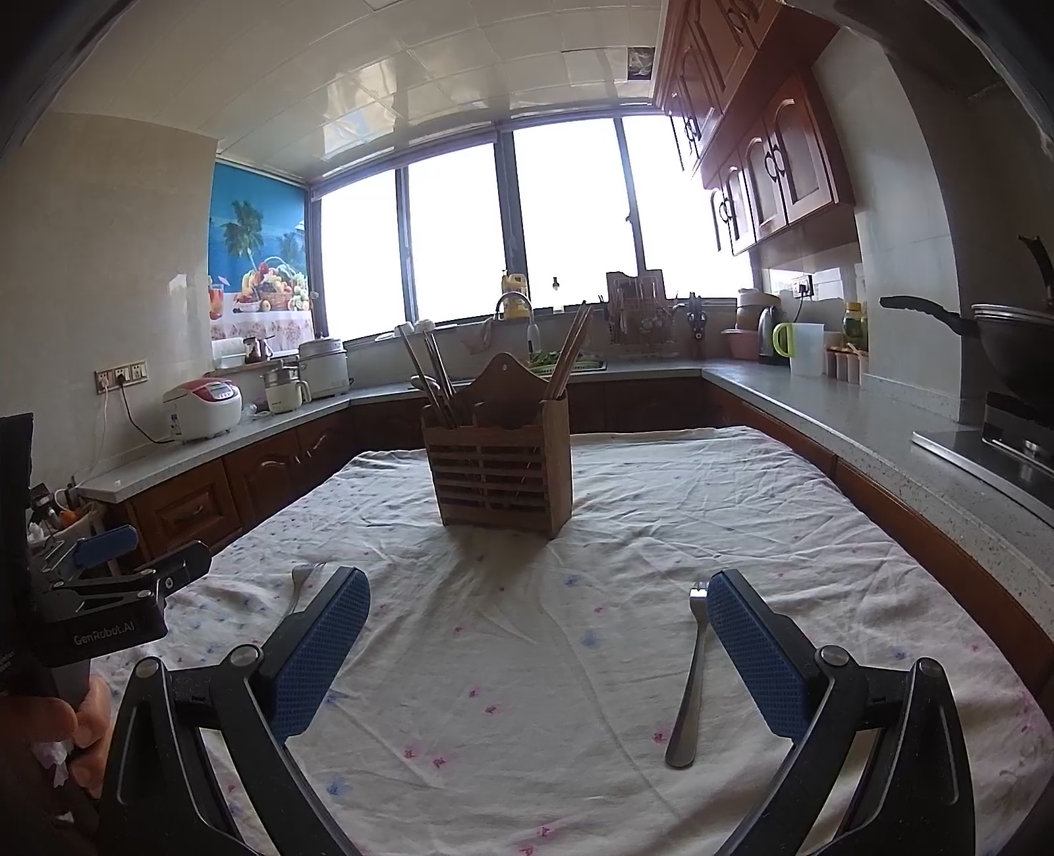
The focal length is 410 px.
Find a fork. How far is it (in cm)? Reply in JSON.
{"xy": [686, 729], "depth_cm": 16.9}
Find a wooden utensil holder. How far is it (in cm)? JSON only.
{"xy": [492, 477], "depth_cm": 41.9}
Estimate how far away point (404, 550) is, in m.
0.404
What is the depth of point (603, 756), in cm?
16.3
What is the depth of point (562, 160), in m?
1.858
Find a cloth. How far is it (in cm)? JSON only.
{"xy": [499, 708], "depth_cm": 20.4}
